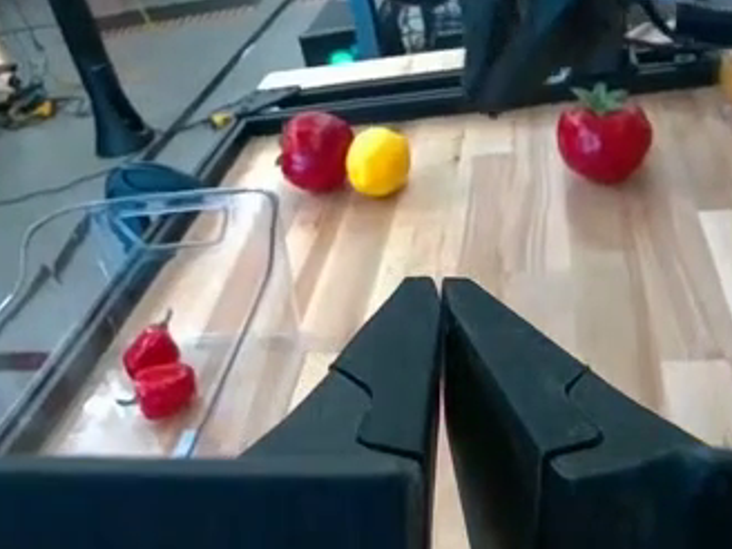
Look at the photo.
Would it be wrong to deny that the yellow lemon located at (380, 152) is to the right of the tomato located at (603, 128), from the camera's perspective?
[a] no [b] yes
[a] no
To slide the tomato located at (603, 128) away from the centre of the photo, which side of it should you push on, right or left?
[a] right [b] left
[b] left
